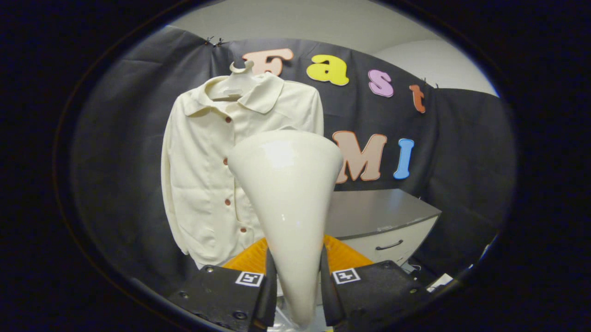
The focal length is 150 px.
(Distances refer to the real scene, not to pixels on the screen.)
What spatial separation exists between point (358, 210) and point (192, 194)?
1.587ft

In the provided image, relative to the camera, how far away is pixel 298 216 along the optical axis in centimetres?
10.0

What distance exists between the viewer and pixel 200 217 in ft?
0.95

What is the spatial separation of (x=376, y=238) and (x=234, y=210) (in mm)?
369

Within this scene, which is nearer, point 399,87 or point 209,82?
point 209,82

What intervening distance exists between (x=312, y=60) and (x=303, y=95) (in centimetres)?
56.9

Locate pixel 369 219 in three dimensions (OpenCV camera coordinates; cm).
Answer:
(20.8, 17.1, 38.5)

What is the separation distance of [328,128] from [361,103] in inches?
10.35

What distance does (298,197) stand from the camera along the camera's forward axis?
0.341 ft

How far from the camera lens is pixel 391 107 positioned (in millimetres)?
688

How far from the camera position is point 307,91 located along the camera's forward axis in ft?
1.02

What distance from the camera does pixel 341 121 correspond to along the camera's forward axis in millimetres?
691

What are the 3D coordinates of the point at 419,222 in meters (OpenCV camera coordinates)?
(0.404, 0.207, 0.344)

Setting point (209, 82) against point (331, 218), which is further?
point (331, 218)

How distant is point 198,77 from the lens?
495 mm

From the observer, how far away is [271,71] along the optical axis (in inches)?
22.76

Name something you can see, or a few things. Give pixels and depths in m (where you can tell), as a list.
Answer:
- black cloth wall [462,152]
- pale hanger [235,83]
- square marker [250,279]
- cream shirt [202,170]: 0.281 m
- white cabinet [393,234]: 0.329 m
- garment steamer [288,194]: 0.104 m

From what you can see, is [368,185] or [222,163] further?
[368,185]
